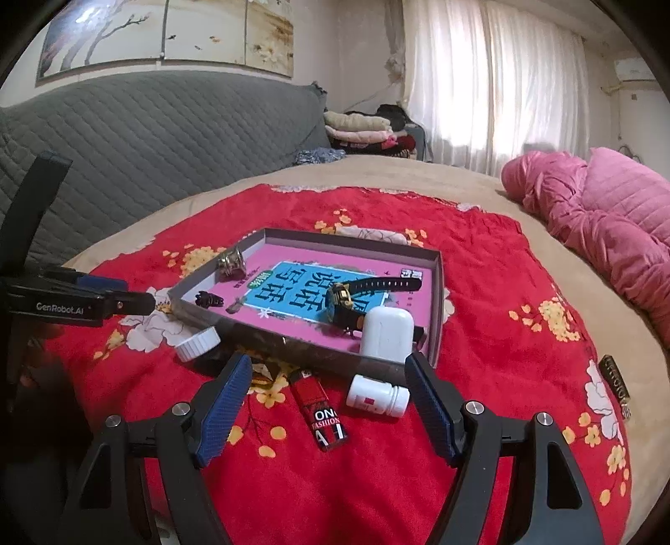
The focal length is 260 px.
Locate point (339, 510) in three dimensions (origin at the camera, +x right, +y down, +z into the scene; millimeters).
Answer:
(6, 142, 119)

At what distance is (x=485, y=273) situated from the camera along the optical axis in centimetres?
35.8

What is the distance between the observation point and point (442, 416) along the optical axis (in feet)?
0.234

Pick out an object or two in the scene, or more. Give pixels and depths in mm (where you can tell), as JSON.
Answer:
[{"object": "grey padded headboard", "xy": [147, 138], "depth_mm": 598}, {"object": "dark flat bar", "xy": [616, 385]}, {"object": "pink quilt", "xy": [607, 217]}, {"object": "red lighter", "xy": [320, 413], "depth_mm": 185}, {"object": "small white bottle", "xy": [377, 396], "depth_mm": 180}]

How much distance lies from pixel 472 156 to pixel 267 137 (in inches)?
84.11

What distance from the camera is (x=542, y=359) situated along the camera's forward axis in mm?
207

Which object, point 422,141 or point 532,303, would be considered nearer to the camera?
point 532,303

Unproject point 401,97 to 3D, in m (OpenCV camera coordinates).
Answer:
(0.763, -2.027, 2.132)

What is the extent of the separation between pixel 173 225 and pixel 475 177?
145.5 cm

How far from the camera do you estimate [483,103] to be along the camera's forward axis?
1736mm

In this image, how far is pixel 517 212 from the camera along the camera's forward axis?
0.692 meters

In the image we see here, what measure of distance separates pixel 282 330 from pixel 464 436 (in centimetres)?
22.1

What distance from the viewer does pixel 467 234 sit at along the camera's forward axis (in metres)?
0.481

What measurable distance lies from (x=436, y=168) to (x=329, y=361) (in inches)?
60.30

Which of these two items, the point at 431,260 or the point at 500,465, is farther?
the point at 431,260

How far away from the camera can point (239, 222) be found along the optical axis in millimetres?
540

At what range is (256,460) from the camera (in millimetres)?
150

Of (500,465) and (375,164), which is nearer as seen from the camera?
(500,465)
